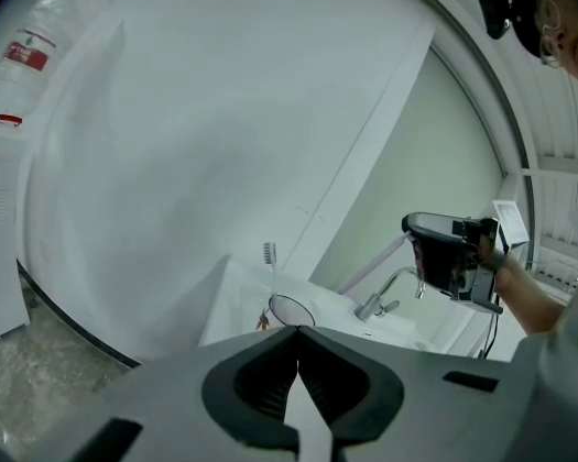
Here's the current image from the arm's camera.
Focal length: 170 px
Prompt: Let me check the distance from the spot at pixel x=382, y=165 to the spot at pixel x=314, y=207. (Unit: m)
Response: 0.446 m

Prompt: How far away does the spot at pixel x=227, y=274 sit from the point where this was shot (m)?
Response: 0.366 m

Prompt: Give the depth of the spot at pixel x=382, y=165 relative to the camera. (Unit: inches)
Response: 26.0 in

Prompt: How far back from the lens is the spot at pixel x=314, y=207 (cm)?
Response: 48.1 cm

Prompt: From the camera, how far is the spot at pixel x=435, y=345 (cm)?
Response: 99.2 cm

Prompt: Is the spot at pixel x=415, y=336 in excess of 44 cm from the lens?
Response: yes

